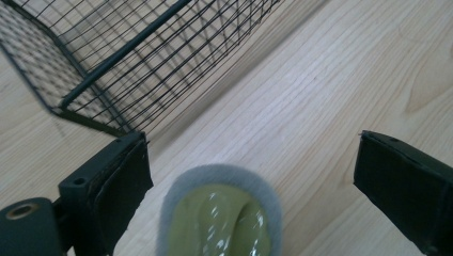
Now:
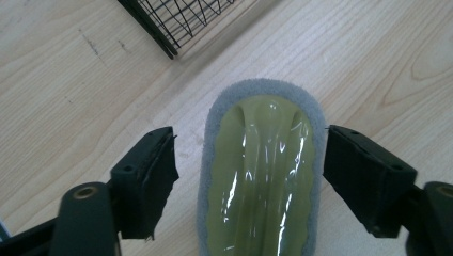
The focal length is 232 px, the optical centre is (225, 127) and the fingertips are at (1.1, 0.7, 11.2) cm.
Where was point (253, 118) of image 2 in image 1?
[196, 217]
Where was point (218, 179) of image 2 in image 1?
out of view
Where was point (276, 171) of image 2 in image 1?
out of view
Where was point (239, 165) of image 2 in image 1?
out of view
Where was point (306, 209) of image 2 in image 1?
out of view
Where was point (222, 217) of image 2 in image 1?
out of view
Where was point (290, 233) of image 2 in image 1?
out of view
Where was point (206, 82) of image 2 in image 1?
[166, 163]
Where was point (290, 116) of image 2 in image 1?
[236, 212]
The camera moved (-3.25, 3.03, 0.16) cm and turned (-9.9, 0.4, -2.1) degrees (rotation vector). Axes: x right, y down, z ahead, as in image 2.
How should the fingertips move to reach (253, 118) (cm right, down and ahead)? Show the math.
Match in image 1: (196, 217)
Lens distortion: small
With the camera's turn undone = (196, 217) rotated by (9.9, -0.4, 2.1) degrees = (193, 172)
Shift in x = 193 - 253 = -60 px
Pixels from centre = 193 - 225 = -32 px
Depth = (focal length · move right - pixels from centre · move ahead) / shift = (232 · (-3.25) - (-32) · 0.16) / (-60) = (-754 - (-5.12)) / (-60) = -748.88 / (-60) = 12.5 cm
Right of the camera = (x - centre x) · depth / focal length = (253 - 225) · 12.5 / 232 = 1.5 cm
Down from the camera = (y - centre y) · depth / focal length = (118 - 127) · 12.5 / 232 = -0.5 cm
Offset = (right, down, depth) - fingertips = (1.5, -0.5, 12.5) - (1.1, 0.7, 11.2) = (0.4, -1.2, 1.3) cm
Would closing now pinch that exact spot? no
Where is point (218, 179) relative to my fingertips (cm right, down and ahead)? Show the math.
Match in image 1: out of view, so can't triangulate
Depth by eye ≈ 13.0 cm
Right of the camera = (x - centre x) · depth / focal length = (218 - 225) · 13.0 / 232 = -0.4 cm
Down from the camera = (y - centre y) · depth / focal length = (179 - 127) · 13.0 / 232 = 2.9 cm
Offset = (right, down, depth) - fingertips = (-0.4, 2.9, 13.0) - (1.1, 0.7, 11.2) = (-1.5, 2.2, 1.8) cm
Would closing now pinch that exact spot? no
